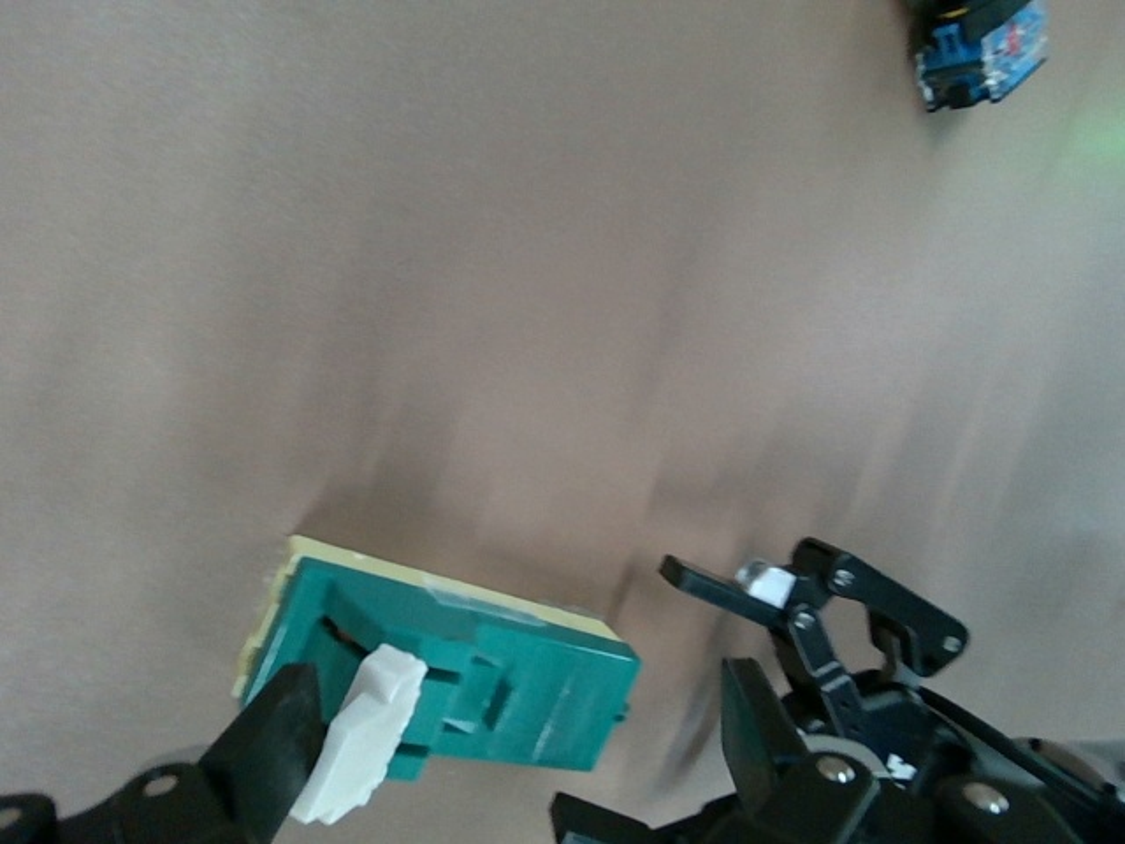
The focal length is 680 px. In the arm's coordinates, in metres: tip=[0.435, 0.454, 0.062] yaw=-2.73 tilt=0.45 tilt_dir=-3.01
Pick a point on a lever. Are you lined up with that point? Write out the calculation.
Lever: at (361, 728)
Where the gripper would land: (462, 589)
Error right in the picture ≈ -0.039 m
Error up in the picture ≈ 0.004 m
Picture right, in the arm's axes = (cos(yaw), sin(yaw)) = (cos(-2.73), sin(-2.73)) = (-0.916, -0.400)
Picture up, in the arm's axes = (-sin(yaw), cos(yaw)) = (0.400, -0.916)
Move = error right × picture right + error up × picture up = -0.039 × (-0.916, -0.400) + 0.004 × (0.400, -0.916) = (0.037, 0.012) m
Target = tip + move = (0.435, 0.454) + (0.037, 0.012) = (0.472, 0.466) m
Distance to move = √(0.037² + 0.012²) = 0.039 m
Lined up (within 0.02 m)? 0.039 ≥ 0.02, so no
